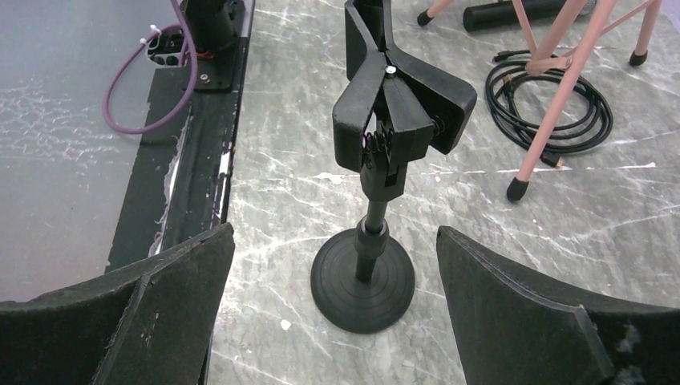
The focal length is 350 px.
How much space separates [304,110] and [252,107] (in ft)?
0.239

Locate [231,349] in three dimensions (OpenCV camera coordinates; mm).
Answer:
(-113, 155, 339)

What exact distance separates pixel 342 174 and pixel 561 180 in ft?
0.905

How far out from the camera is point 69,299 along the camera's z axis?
0.232 feet

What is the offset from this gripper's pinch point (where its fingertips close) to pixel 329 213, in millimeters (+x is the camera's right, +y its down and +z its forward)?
(-14, 8, 259)

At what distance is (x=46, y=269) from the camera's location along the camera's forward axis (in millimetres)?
371

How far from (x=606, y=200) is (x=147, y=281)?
498 mm

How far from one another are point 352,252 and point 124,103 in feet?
1.247

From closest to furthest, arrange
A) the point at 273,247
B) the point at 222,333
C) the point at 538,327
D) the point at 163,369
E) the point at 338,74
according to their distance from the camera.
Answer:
the point at 538,327 < the point at 163,369 < the point at 222,333 < the point at 273,247 < the point at 338,74

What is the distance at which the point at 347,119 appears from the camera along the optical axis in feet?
0.375

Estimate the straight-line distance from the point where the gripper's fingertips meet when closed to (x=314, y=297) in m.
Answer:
0.229

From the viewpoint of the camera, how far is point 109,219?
1.305ft

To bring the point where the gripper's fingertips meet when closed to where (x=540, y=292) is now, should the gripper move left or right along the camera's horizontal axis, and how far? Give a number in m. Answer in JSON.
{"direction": "right", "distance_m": 0.049}

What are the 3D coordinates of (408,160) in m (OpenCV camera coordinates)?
(0.022, -0.011, 0.126)

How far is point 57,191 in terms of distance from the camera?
41.4 centimetres

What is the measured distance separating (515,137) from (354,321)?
0.315m

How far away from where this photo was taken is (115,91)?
0.489m

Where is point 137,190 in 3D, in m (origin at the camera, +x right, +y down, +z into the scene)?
(-0.250, -0.001, 0.414)

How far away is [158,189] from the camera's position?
0.415 meters

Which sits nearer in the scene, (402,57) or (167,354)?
(167,354)

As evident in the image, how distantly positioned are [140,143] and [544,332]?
493 mm

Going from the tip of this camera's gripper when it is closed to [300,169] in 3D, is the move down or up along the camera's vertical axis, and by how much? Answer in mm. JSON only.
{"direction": "up", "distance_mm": 45}

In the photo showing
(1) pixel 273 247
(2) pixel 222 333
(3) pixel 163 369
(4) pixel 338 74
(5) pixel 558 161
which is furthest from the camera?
(4) pixel 338 74

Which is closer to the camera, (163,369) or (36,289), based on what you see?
(163,369)

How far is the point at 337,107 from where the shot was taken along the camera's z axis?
0.382 ft

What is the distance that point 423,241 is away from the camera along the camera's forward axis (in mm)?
393

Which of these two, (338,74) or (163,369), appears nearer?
(163,369)
